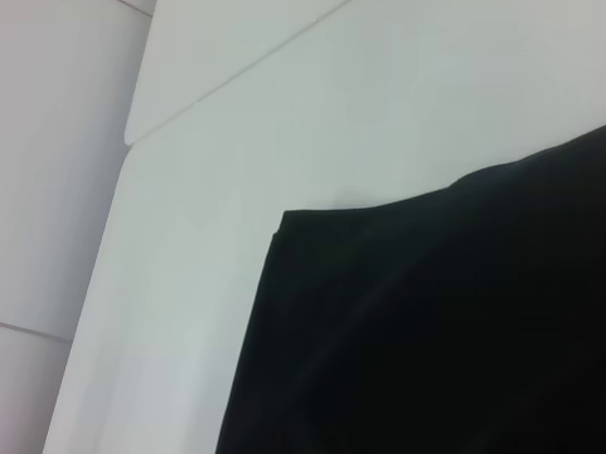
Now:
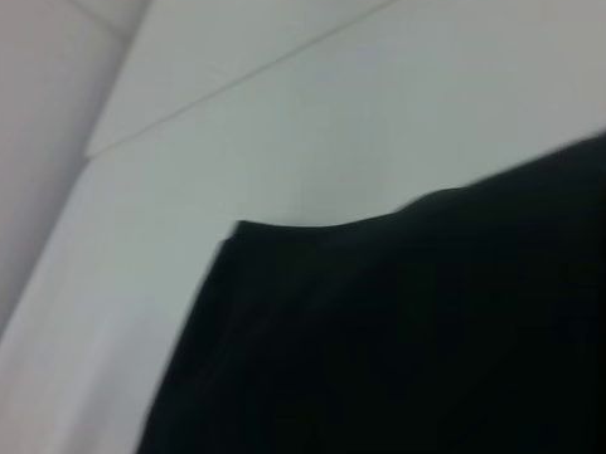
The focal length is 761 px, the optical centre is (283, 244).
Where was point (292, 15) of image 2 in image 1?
out of view
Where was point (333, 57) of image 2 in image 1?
[385, 6]
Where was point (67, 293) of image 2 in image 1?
[132, 295]
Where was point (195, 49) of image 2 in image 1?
[223, 15]
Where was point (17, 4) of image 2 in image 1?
out of view
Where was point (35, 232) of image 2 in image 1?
[87, 230]
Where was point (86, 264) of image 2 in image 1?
[146, 263]
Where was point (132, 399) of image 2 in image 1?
[223, 410]
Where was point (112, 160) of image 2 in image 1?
[154, 147]
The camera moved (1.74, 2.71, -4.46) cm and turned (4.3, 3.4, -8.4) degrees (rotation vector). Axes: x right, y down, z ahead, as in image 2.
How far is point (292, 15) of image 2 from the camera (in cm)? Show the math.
Same point in image 1: out of view, so can't triangulate
Estimated depth: about 59.3 cm
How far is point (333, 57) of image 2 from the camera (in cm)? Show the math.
Same point in image 1: (385, 6)
Lens distortion: small
With the camera's turn undone = (385, 6) rotated by (-4.3, -3.4, 8.4) degrees = (367, 82)
Shift in x = 367 - 333 = 34 px
Pixels from centre = 367 - 283 = 84 px
Depth = (focal length * move right - pixels from centre * move ahead) / shift = (761 * 1.74 - 84 * (-4.46)) / 34 = (1324.14 - (-374.64)) / 34 = 1698.78 / 34 = 50.0 cm
